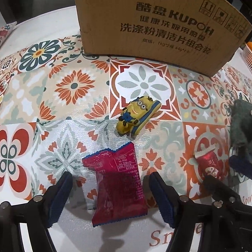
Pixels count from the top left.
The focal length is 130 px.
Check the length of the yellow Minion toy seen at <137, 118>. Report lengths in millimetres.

~49 millimetres

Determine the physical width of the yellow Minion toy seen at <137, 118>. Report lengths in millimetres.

~26 millimetres

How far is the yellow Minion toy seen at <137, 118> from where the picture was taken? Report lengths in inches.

~4.6 inches

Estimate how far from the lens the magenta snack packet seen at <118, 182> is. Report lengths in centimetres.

~10.3 centimetres

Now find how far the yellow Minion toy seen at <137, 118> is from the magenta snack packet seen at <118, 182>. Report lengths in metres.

~0.060 metres

